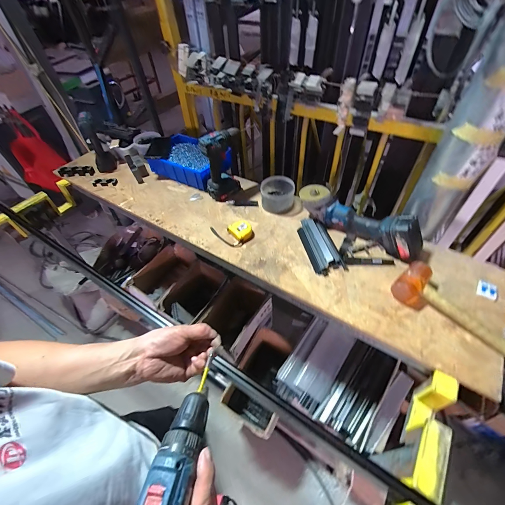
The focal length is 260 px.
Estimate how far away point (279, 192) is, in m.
0.862
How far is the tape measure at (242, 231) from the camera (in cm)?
83.4
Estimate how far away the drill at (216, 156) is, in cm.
89.8
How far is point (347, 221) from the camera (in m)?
0.732
